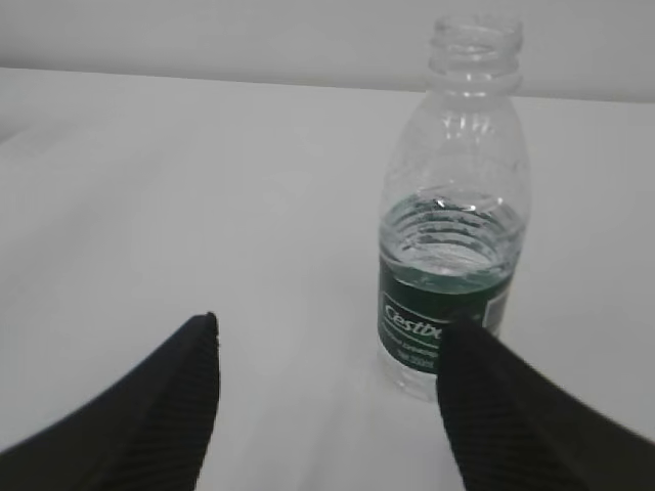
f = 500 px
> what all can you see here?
a clear plastic bottle with a green label and some water in it, plus the two dark gripper fingers.
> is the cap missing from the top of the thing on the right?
yes, there's no cap on it.
> Looking at this photo, is pixel (x=606, y=145) or pixel (x=407, y=434) farther from where the picture was taken? Tell me briefly.
Probably pixel (x=606, y=145).
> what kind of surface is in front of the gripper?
it's a plain, smooth white or light grey surface, like a tabletop.
